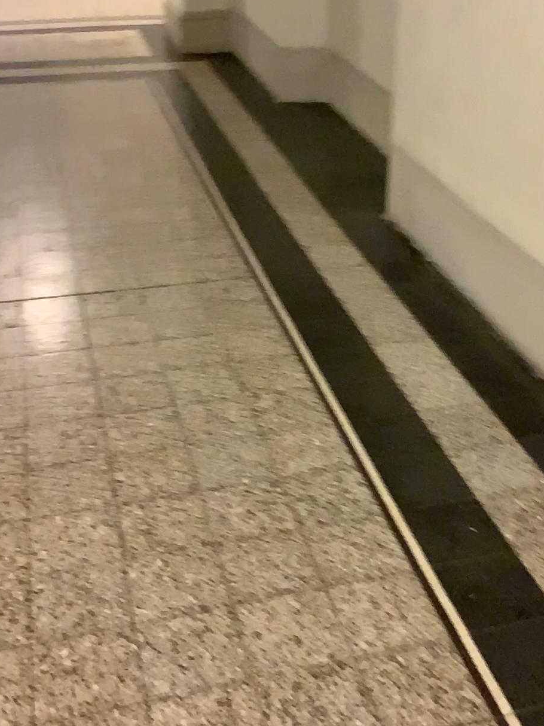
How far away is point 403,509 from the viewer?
2236mm

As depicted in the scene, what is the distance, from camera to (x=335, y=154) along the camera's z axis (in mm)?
4589

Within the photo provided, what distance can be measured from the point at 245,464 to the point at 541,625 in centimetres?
84

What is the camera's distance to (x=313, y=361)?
112 inches

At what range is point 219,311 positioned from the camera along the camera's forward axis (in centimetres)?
315

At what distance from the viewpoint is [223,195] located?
4.10m

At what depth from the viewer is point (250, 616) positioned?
76.3 inches

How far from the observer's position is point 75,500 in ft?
7.44

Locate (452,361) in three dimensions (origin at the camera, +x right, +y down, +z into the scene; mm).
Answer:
(539, -5, 2837)

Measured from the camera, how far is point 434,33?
332 centimetres

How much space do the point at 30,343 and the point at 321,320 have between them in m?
0.91

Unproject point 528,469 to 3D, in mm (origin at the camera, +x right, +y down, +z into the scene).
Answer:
(642, 265, 2367)

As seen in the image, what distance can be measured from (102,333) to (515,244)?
131cm

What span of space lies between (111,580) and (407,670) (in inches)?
25.7

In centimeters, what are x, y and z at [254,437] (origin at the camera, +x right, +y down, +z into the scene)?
(-4, 20, 251)

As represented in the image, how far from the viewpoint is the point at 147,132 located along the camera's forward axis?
4.86m
